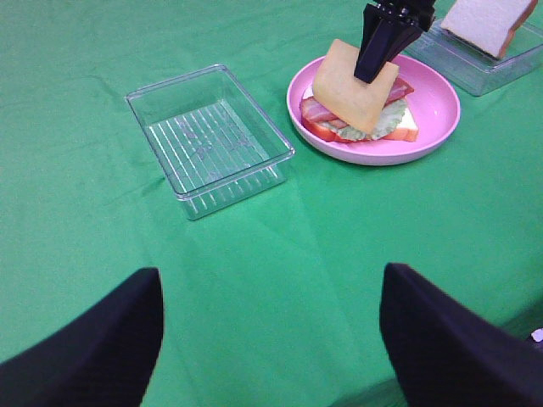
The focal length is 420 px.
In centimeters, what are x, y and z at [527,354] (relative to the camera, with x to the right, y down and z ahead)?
(4.5, 3.0, 7.3)

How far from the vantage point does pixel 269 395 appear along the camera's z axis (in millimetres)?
332

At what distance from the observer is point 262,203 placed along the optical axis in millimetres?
457

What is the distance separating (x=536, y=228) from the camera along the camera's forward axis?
429 mm

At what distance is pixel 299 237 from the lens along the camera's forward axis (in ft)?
1.40

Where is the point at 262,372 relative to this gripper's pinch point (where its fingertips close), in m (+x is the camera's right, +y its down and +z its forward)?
(-0.006, 0.121, 0.222)

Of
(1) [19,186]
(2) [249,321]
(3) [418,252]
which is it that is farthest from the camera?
(1) [19,186]

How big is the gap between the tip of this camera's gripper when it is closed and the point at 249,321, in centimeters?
26.6

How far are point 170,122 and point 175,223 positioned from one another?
16.4 cm

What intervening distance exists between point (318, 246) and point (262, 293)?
75 millimetres

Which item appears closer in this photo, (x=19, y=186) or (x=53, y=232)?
(x=53, y=232)

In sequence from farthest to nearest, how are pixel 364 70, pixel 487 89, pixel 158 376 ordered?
pixel 487 89, pixel 364 70, pixel 158 376

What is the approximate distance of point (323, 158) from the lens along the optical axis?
0.50 meters

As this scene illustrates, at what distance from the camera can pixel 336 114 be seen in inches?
19.43

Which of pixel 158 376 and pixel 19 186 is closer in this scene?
pixel 158 376

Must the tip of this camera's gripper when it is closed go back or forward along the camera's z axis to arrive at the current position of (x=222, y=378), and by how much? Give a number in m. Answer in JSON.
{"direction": "forward", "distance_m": 0.220}

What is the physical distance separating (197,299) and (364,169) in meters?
0.24

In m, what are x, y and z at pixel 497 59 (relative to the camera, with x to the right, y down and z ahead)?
(0.332, -0.183, 0.617)

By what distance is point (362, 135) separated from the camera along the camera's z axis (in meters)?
0.49

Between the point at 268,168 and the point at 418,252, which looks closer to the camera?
the point at 418,252

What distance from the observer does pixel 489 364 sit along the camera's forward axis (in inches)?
2.76

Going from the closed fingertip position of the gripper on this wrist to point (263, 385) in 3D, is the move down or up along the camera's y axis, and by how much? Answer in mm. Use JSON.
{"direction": "down", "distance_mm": 128}

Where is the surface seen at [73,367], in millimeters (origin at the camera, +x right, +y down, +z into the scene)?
(-33, 30, 71)

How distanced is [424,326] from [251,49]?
620 mm

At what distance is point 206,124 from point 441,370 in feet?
1.60

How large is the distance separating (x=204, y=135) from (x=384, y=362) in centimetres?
33.0

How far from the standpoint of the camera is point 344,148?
1.544 ft
